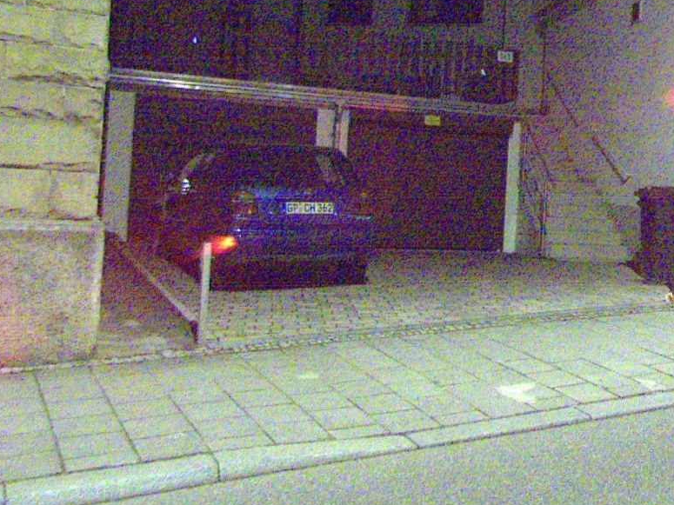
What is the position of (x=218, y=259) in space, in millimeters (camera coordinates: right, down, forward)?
(-1050, 44, 8284)

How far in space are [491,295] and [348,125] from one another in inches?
217

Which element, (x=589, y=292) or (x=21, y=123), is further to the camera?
(x=589, y=292)

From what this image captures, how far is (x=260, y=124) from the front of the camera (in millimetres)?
12795

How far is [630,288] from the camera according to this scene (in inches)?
329

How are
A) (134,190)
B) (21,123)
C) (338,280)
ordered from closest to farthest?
(21,123)
(338,280)
(134,190)

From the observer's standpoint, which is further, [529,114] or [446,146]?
[529,114]

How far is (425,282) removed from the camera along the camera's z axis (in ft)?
28.6

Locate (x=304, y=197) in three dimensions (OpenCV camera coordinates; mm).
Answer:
(-284, -508, 8357)

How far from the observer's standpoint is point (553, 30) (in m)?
15.3

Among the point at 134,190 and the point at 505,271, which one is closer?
the point at 505,271

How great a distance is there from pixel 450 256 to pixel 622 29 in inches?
169

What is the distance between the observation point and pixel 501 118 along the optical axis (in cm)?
1322

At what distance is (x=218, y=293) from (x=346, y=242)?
1.29 metres

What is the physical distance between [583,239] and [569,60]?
401 cm

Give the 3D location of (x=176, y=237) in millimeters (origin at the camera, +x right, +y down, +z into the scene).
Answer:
(-1689, -174, 9804)

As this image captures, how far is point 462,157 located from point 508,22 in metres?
4.90

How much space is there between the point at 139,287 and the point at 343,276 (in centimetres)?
195

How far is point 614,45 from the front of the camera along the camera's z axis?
12.3 metres

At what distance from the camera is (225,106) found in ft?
41.6

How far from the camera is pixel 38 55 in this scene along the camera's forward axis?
5706mm

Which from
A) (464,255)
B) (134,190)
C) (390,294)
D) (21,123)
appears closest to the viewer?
(21,123)

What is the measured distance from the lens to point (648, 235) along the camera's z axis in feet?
31.1
